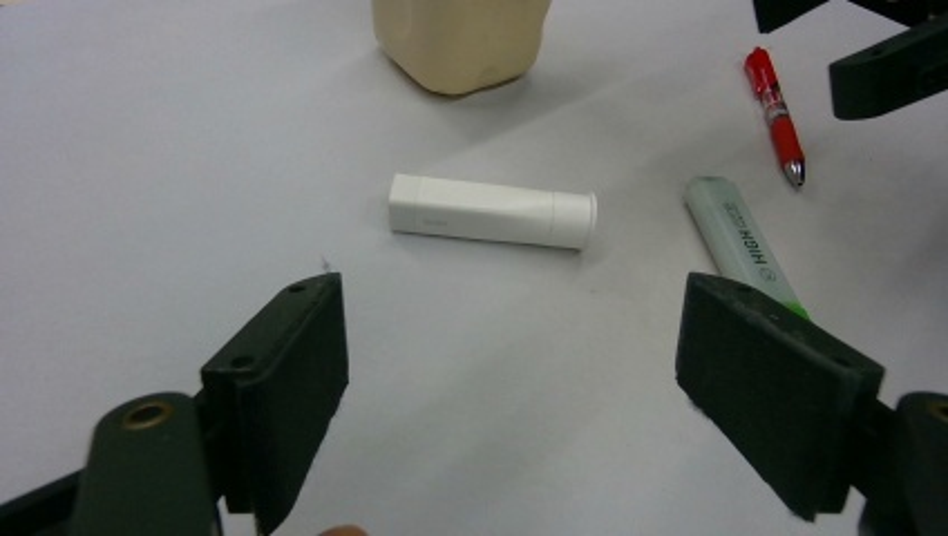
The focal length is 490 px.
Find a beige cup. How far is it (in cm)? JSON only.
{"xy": [461, 43], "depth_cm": 25.1}
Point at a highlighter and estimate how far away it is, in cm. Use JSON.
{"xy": [741, 253], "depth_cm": 21.7}
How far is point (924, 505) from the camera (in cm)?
5.3
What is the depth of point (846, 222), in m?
0.260
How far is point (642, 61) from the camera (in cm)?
34.2
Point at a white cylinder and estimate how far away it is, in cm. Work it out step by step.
Position in the image: (443, 206)
Edges: (389, 201), (593, 224)
Size in the image = sqrt((593 - 389)^2 + (224 - 201)^2) = 205 px
Actual size: about 8.8 cm
Depth = focal length * actual size / size in the image = 490 * 8.8 / 205 = 21.0 cm
